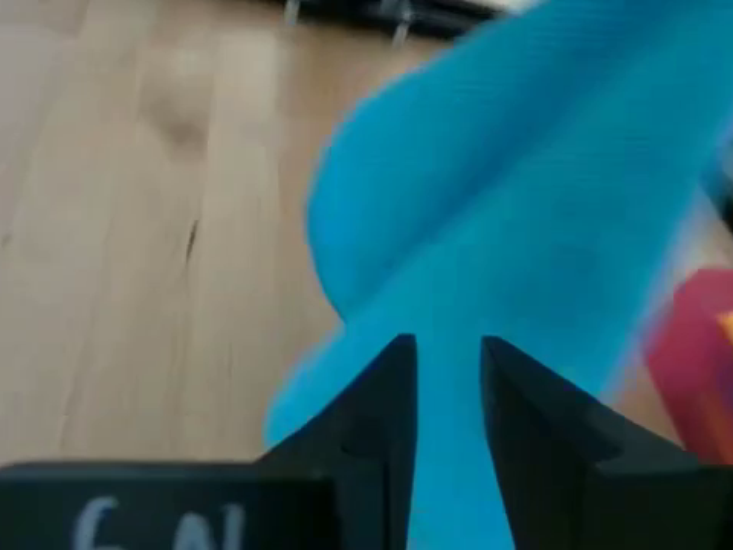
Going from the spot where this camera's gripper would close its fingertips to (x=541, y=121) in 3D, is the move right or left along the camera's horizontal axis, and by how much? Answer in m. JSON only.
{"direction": "right", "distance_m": 0.023}

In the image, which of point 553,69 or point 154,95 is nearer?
point 553,69

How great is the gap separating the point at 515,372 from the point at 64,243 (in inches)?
10.73

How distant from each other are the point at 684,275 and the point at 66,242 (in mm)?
440

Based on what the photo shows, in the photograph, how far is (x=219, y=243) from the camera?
0.989 ft

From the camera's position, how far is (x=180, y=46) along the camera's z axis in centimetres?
39.7

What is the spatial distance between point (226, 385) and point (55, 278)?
10.4 cm

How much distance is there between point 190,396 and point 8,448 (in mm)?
72

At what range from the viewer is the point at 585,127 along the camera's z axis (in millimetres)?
114

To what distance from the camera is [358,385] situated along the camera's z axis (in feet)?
0.257

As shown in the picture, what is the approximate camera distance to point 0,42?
13.91 inches

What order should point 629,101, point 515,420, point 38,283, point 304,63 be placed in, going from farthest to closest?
point 304,63
point 38,283
point 629,101
point 515,420

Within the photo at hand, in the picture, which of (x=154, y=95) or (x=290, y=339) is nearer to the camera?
(x=290, y=339)

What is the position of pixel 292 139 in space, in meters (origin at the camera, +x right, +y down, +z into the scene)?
(-0.053, -0.099, 0.368)

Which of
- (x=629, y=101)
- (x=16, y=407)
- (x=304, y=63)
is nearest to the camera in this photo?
(x=629, y=101)

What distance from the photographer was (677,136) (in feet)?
0.351

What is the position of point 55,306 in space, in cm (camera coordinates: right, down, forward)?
(-15.3, 1.6, 25.8)

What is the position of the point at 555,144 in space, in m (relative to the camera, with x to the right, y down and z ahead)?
(0.046, -0.032, 0.118)

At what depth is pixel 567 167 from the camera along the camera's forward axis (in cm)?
11.8

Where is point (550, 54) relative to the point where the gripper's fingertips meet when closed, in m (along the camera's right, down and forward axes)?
(0.024, -0.071, 0.006)

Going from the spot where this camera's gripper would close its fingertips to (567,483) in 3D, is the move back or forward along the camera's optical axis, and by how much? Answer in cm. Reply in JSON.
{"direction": "back", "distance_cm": 4.9}

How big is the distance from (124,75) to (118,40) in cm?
4.2

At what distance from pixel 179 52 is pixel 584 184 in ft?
1.209

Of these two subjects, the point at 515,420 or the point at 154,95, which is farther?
the point at 154,95

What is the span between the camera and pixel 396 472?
0.077 meters

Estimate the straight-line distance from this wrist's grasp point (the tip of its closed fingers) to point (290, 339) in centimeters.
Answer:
18.0

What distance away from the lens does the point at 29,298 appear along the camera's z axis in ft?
0.844
